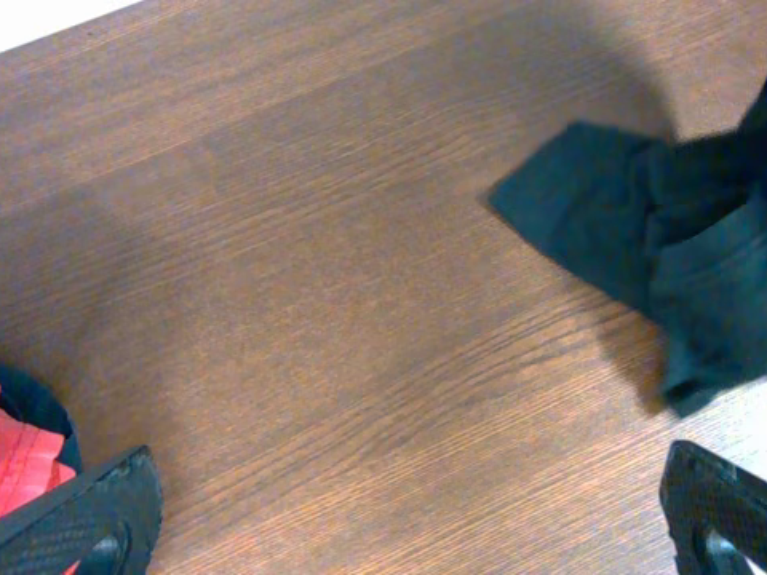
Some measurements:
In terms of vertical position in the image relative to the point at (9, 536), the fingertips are further up.
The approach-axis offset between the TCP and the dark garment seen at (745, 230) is 23 cm.
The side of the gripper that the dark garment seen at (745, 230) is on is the right.
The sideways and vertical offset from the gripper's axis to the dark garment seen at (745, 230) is 20 cm to the right and 3 cm down.
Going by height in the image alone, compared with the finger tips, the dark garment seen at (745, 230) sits higher.
